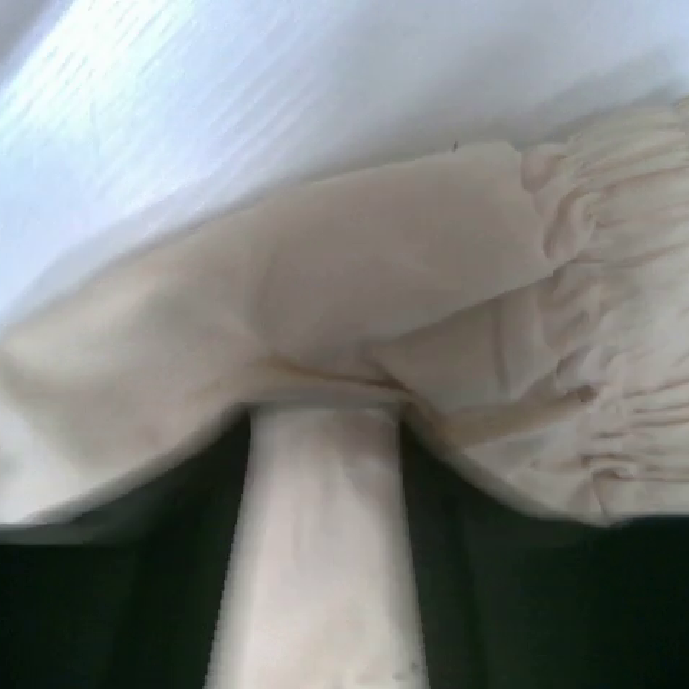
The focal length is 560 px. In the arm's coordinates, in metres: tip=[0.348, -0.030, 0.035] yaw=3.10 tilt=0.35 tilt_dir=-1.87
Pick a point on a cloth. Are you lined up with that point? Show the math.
Cloth: at (317, 287)
Going straight down, the gripper lands at: (322, 411)
Gap right in the picture ≈ 0.001 m
Gap up in the picture ≈ 0.032 m
Picture right, in the arm's axes = (cos(yaw), sin(yaw)) = (cos(3.10), sin(3.10)) = (-0.999, 0.042)
Picture up, in the arm's axes = (-sin(yaw), cos(yaw)) = (-0.042, -0.999)
Move = gap right × picture right + gap up × picture up = 0.001 × (-0.999, 0.042) + 0.032 × (-0.042, -0.999) = (-0.002, -0.032) m
Goal = tip + move = (0.348, -0.030) + (-0.002, -0.032) = (0.346, -0.062) m
Length of the move = √((-0.002)² + (-0.032)²) = 0.032 m
Lined up (within 0.02 m)? 0.032 ≥ 0.02, so no
